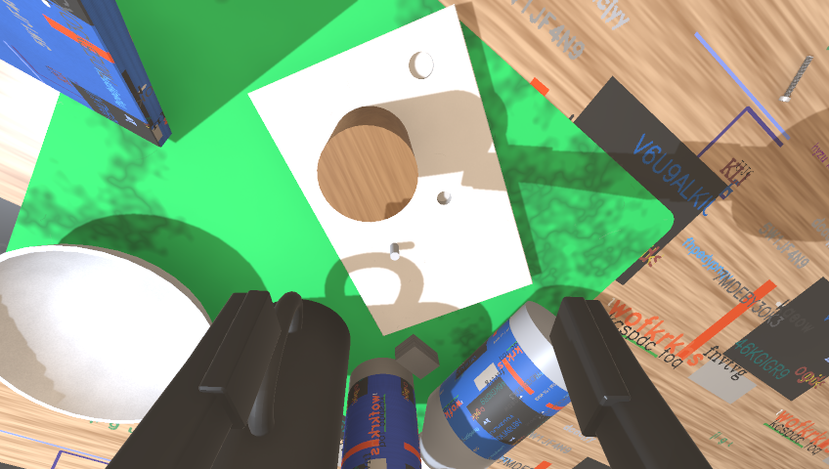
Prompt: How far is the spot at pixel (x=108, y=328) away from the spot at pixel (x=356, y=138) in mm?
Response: 216

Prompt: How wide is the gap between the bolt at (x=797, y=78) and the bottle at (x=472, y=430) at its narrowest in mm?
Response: 174

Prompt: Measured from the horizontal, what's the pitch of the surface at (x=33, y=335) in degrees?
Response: 42

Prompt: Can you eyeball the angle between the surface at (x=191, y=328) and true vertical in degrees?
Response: 65

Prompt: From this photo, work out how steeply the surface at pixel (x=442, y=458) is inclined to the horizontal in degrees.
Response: 40

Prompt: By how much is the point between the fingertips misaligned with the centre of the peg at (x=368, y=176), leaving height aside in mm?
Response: 28

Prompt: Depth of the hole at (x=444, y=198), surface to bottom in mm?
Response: 6

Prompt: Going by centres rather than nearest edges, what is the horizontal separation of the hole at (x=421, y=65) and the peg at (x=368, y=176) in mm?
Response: 45

